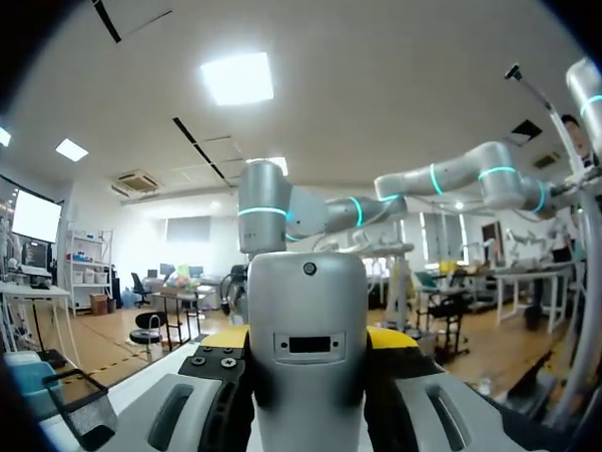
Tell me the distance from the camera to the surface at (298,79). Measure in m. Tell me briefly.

Estimated at 1.63 m.

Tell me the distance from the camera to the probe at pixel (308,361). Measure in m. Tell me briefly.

Estimated at 0.07 m.

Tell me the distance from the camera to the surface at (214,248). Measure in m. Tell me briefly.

Estimated at 4.76 m.

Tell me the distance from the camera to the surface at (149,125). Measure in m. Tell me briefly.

Estimated at 1.87 m.

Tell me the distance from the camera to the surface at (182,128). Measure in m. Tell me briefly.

Estimated at 2.09 m.

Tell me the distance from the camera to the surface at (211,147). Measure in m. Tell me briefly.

Estimated at 2.63 m.

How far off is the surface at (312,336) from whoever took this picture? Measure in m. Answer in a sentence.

I'd estimate 0.07 m.

